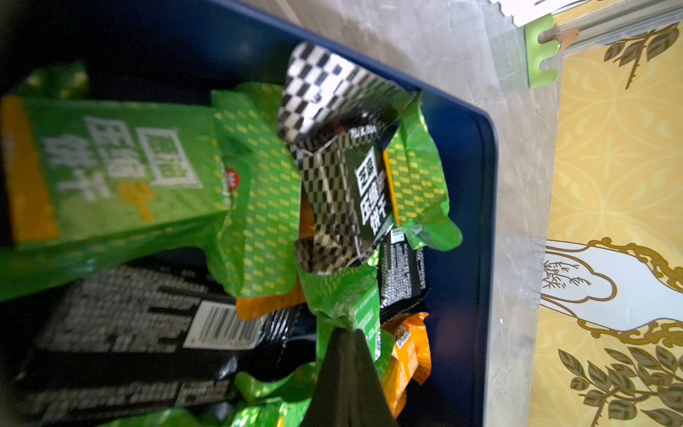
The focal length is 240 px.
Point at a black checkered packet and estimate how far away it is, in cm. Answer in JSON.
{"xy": [342, 107], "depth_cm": 7.8}
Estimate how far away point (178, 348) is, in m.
0.08
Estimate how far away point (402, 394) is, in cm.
14.3
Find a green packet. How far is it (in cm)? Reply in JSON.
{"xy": [411, 153], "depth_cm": 9.8}
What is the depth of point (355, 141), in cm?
8.7
